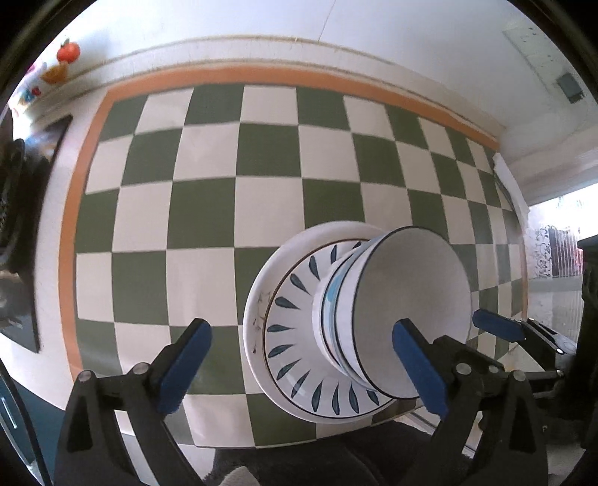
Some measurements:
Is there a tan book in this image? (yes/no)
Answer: no
Give an estimate of the distance between point (250, 188) and point (458, 150). I need it in millimetres.
Answer: 359 millimetres
